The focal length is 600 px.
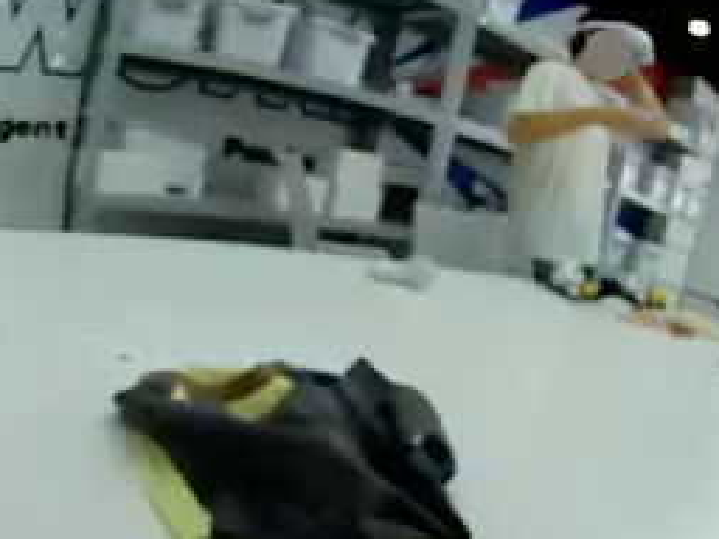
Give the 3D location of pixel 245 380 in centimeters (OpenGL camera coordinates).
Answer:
(-8.5, -8.3, -43.8)

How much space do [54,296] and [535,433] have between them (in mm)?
532

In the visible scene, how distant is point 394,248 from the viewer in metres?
2.91

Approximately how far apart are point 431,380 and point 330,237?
2161mm

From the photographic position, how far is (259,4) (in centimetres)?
207.8

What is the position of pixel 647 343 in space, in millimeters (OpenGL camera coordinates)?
(602, -135, -1139)

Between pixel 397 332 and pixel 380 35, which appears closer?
pixel 397 332

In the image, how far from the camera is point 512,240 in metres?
1.83

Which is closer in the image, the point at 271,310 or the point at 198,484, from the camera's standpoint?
the point at 198,484

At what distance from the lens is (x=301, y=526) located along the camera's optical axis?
262mm

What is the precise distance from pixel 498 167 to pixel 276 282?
307.3 cm

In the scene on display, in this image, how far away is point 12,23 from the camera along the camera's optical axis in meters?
2.10

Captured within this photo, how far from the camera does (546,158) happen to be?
1.79 metres

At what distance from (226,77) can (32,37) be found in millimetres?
930

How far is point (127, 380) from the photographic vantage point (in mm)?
448

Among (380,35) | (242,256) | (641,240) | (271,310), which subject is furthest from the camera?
(641,240)

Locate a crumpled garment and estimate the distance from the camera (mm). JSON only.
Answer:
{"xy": [296, 478], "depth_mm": 283}

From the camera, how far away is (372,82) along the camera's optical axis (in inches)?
124.60
